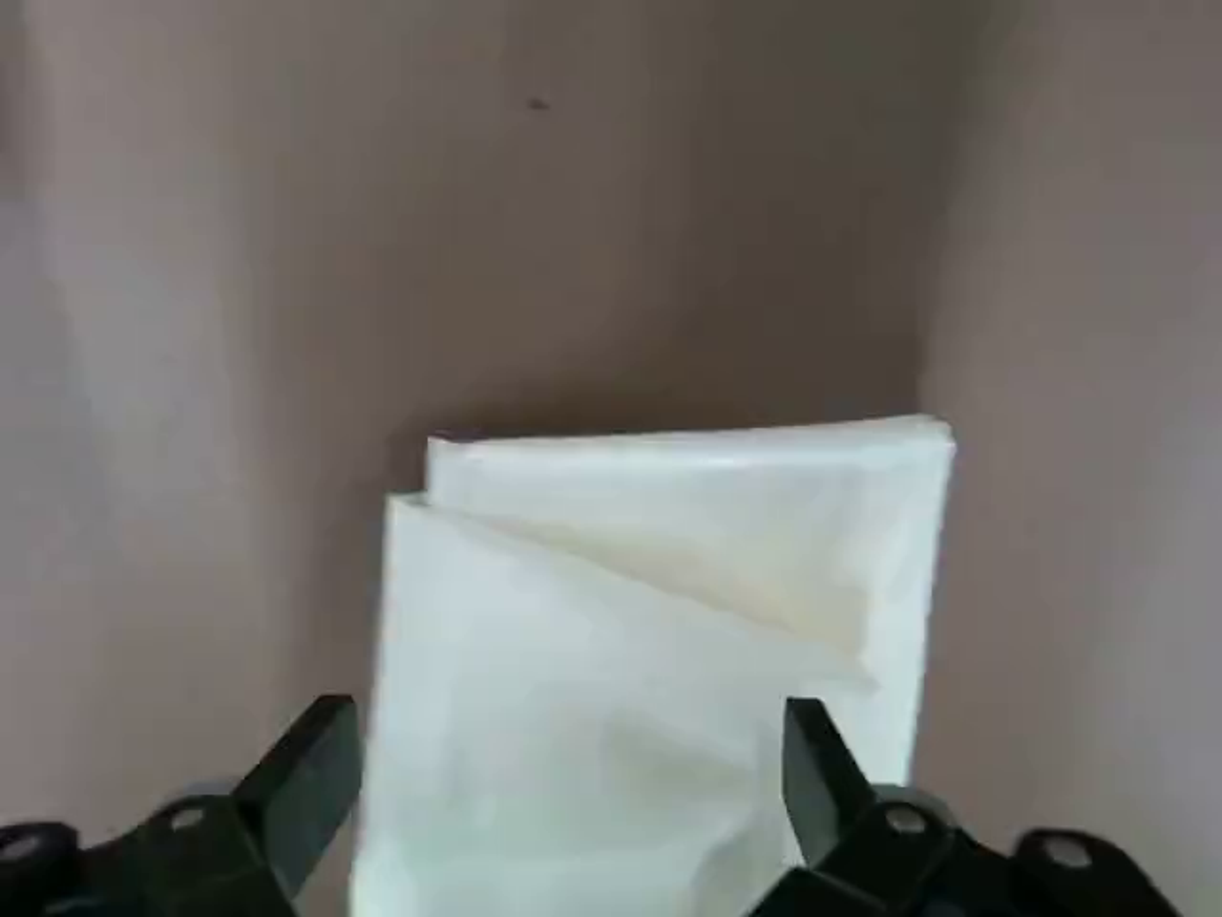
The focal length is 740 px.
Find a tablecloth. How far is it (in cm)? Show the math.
Pixel: (650, 633)
Edges: (377, 666), (925, 666)
Span in the image = 925 - 377 = 548 px
Real span: about 15.7 cm
Distance from the camera = focal length * real span / span in the image = 740 * 15.7 / 548 = 21.2 cm
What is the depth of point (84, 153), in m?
0.20
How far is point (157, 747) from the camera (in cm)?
26.0
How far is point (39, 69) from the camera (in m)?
0.19
